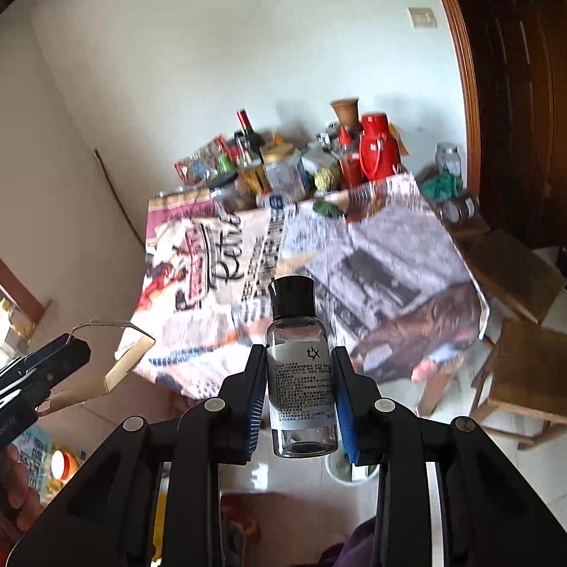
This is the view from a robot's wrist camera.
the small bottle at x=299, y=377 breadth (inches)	0.9
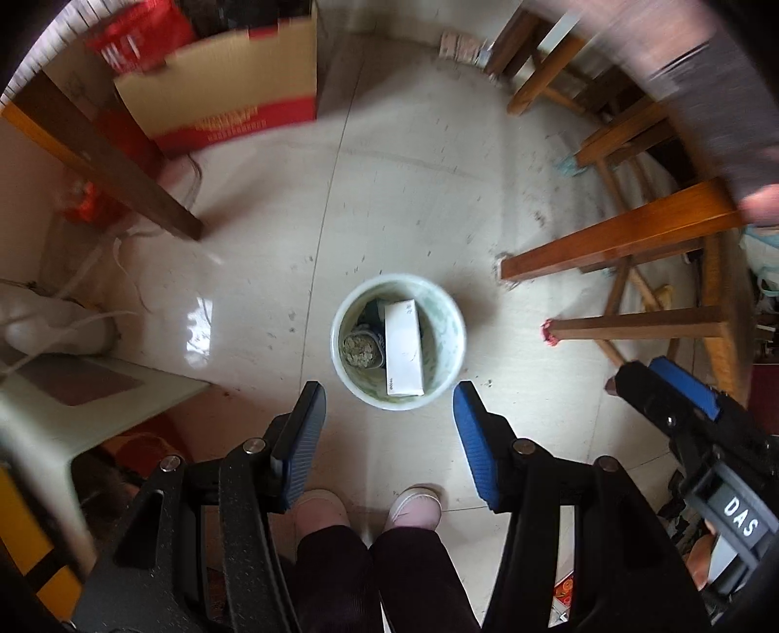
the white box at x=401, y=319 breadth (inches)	2.0
